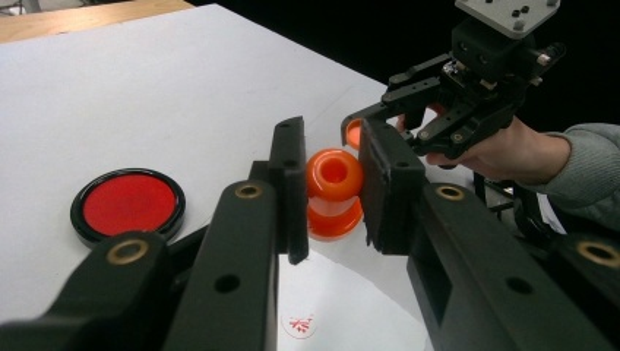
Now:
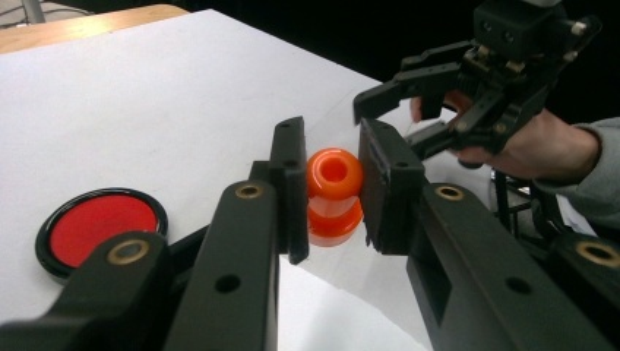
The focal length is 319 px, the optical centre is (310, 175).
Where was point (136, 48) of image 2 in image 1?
[146, 40]
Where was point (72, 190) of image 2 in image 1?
[97, 169]
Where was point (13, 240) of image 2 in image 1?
[48, 211]
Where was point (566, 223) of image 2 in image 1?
[544, 220]
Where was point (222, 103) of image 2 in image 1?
[230, 95]
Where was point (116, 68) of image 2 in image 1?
[128, 57]
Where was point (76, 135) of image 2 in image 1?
[96, 119]
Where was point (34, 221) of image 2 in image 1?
[64, 195]
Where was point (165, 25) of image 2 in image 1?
[172, 18]
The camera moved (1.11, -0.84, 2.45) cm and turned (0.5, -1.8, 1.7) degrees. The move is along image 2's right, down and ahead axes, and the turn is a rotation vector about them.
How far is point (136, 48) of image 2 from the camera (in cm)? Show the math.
Match in image 1: (146, 40)
Lens distortion: small
Without the rotation = (146, 40) rotated by (-0.5, 1.8, -1.7) degrees = (155, 50)
Parallax in x = 155 - 136 = 19 px
Pixels from centre = 155 - 310 = -155 px
Depth = (focal length * move right - pixels from centre * move ahead) / parallax = (319 * 1.11 - (-155) * 2.45) / 19 = (354.09 - (-379.75)) / 19 = 733.84 / 19 = 38.6 cm
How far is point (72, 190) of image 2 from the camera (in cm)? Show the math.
Match in image 1: (97, 169)
Lens distortion: small
Without the rotation = (97, 169) rotated by (-0.5, 1.8, -1.7) degrees = (111, 178)
Parallax in x = 111 - 72 = 39 px
Pixels from centre = 111 - 310 = -199 px
Depth = (focal length * move right - pixels from centre * move ahead) / parallax = (319 * 1.11 - (-199) * 2.45) / 39 = (354.09 - (-487.55)) / 39 = 841.64 / 39 = 21.6 cm
